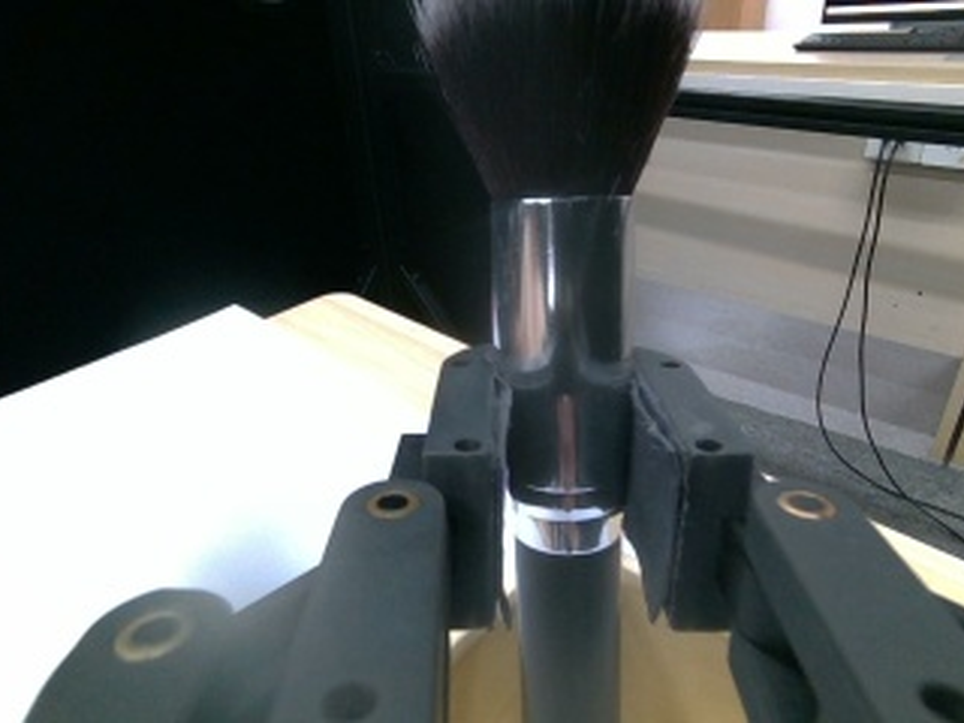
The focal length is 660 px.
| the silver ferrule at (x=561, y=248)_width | 1.7 cm |
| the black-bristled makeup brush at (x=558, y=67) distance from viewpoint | 7.5 cm |
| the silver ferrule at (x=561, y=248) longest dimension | 4.7 cm |
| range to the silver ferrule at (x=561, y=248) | 8.1 cm |
